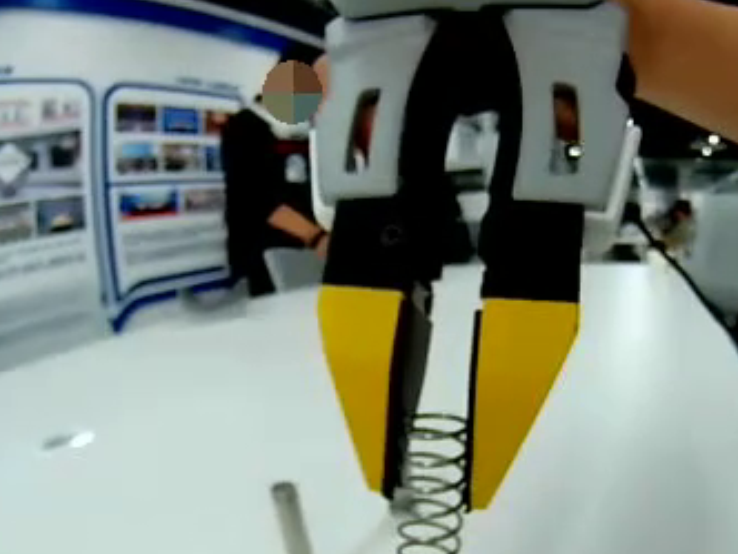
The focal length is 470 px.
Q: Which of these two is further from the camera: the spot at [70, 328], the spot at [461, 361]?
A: My answer is the spot at [70, 328].
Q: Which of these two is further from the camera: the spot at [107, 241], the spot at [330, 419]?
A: My answer is the spot at [107, 241].
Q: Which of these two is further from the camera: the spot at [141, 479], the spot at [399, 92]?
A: My answer is the spot at [141, 479].
